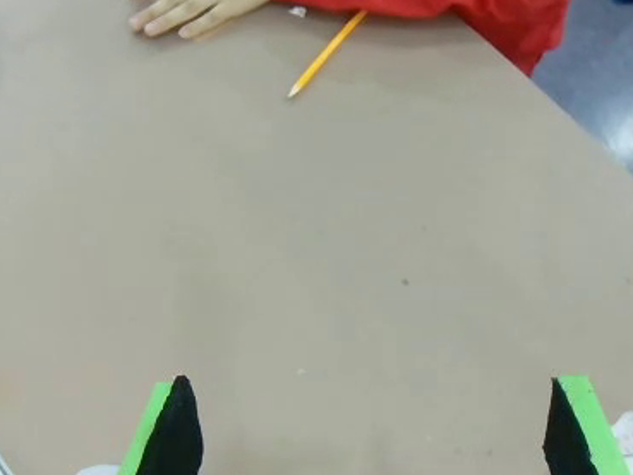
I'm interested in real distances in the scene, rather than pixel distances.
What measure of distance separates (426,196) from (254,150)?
0.15m

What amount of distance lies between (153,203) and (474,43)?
0.36 meters

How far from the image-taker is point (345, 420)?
0.46m

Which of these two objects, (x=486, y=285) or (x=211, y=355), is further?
(x=486, y=285)

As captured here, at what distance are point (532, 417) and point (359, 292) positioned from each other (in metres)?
0.17

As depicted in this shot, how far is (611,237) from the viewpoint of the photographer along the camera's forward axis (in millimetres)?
534

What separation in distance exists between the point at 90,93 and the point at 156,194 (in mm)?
130

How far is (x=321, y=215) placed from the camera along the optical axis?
52.2 cm

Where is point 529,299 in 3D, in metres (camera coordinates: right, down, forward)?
(0.180, 0.054, 0.507)

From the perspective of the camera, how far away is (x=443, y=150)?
555 mm

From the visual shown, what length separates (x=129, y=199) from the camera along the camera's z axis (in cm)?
51.4

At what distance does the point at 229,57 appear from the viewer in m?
0.57

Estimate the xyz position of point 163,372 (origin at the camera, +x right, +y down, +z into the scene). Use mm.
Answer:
(-119, 104, 464)

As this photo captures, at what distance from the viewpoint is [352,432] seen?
0.46 metres

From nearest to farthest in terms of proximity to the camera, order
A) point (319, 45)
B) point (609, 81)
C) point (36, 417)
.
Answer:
point (36, 417), point (319, 45), point (609, 81)

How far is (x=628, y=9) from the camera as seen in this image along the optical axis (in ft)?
6.19

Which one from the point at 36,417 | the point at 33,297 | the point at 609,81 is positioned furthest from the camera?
the point at 609,81

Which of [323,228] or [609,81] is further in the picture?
[609,81]

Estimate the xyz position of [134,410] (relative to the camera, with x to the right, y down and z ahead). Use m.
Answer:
(-0.140, 0.132, 0.451)

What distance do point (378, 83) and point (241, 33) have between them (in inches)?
5.69

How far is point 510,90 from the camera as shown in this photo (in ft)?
1.93

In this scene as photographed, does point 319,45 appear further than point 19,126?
Yes

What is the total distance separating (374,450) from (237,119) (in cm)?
30.6
